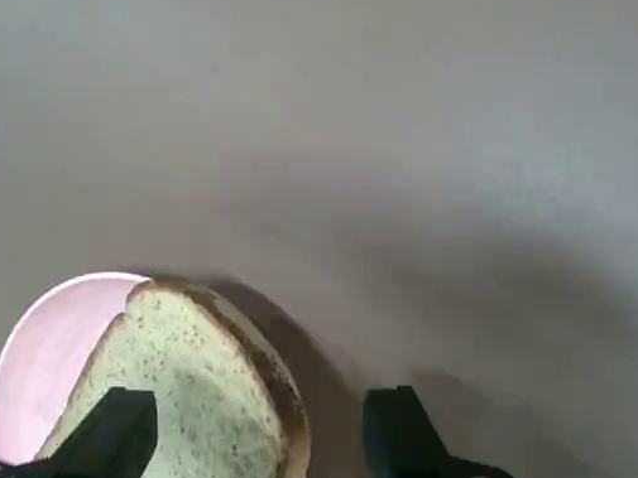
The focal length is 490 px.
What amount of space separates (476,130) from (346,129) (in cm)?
5.4

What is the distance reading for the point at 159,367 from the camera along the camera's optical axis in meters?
0.187

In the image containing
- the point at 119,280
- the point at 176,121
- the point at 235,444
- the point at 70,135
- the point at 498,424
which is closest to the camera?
the point at 235,444

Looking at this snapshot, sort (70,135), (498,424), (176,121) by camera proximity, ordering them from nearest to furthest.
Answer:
(498,424) < (176,121) < (70,135)

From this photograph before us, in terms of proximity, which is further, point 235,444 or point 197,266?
point 197,266

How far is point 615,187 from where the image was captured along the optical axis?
17.9cm

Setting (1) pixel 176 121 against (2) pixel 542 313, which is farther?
(1) pixel 176 121

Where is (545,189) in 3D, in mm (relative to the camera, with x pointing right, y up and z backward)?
(85, 18, -187)

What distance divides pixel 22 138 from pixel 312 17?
0.197 meters

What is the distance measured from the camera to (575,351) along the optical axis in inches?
7.21

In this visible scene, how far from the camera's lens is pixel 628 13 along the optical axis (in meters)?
0.178

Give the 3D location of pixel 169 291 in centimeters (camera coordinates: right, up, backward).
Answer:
(-5.9, -2.1, -18.9)

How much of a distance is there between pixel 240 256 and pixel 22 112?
17.8 cm

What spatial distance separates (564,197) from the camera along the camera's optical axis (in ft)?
0.606

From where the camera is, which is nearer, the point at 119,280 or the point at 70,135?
the point at 119,280

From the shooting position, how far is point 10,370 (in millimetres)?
259

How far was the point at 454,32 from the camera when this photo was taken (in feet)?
0.654

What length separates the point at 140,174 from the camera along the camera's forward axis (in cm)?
25.7

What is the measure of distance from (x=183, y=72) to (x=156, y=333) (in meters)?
0.136

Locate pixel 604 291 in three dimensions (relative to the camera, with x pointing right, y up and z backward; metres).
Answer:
(0.103, -0.019, -0.180)

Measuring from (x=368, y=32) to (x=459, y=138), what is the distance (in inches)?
2.42

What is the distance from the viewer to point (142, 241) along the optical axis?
0.257 metres

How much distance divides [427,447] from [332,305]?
4.45 inches
